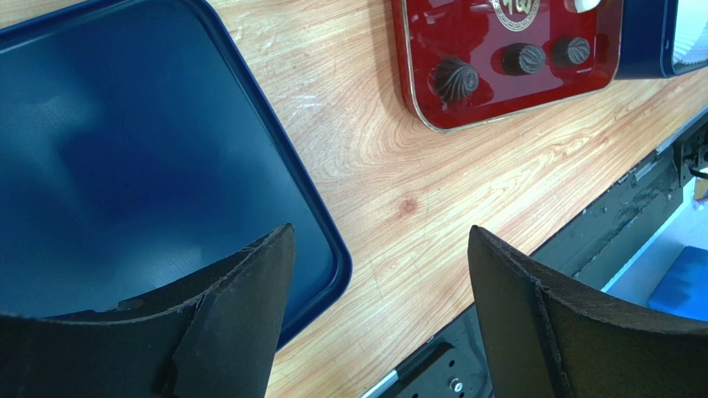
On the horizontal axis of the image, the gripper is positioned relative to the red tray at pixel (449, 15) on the left.
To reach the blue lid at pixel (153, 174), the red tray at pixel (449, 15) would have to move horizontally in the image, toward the left.
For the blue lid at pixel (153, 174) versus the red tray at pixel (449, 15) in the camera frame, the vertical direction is down.
